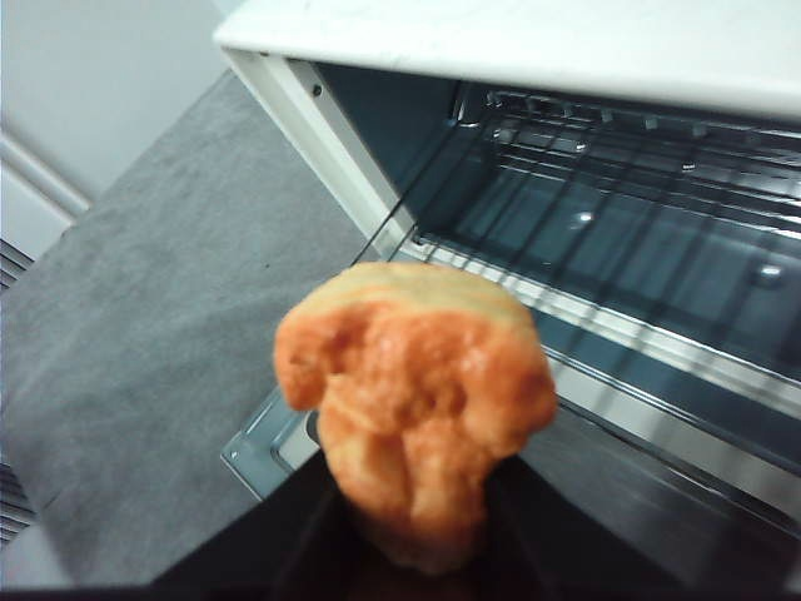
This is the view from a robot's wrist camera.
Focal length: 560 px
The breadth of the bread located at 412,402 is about 1.5 inches.
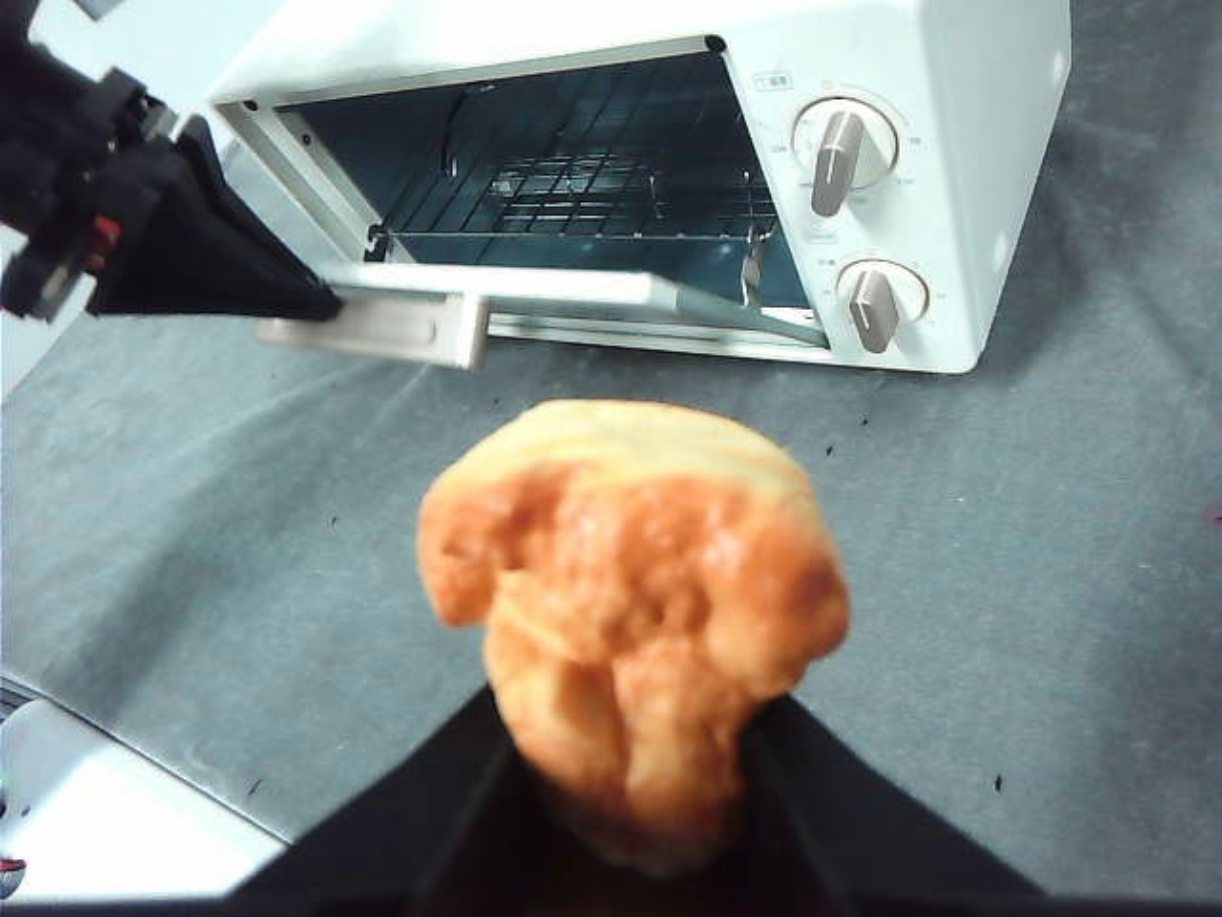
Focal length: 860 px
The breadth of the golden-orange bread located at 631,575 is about 1.5 inches.
